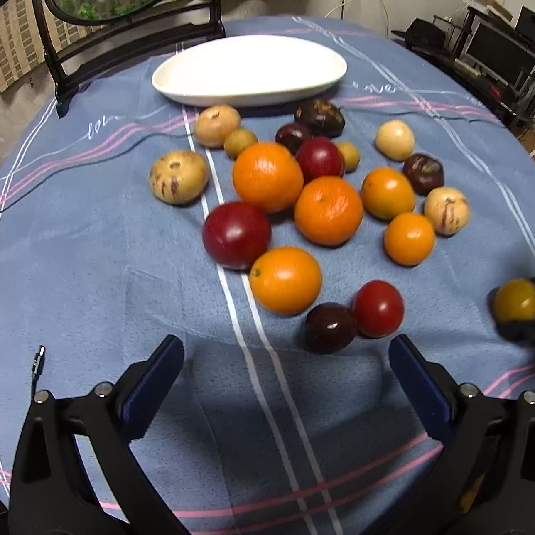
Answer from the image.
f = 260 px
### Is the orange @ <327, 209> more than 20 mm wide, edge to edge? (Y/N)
Y

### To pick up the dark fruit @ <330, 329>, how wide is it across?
27 mm or so.

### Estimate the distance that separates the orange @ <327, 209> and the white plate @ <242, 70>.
Straight line: 287 mm.

